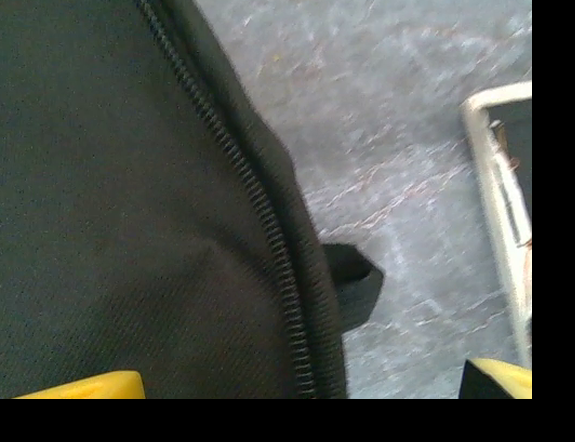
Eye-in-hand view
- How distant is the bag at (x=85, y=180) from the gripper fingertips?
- about 12.4 centimeters
